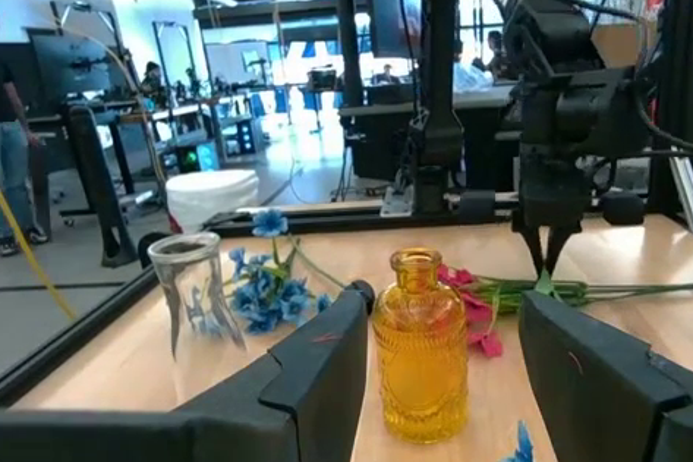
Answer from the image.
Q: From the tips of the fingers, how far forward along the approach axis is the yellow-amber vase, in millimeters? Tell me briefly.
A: Close to 176 mm.
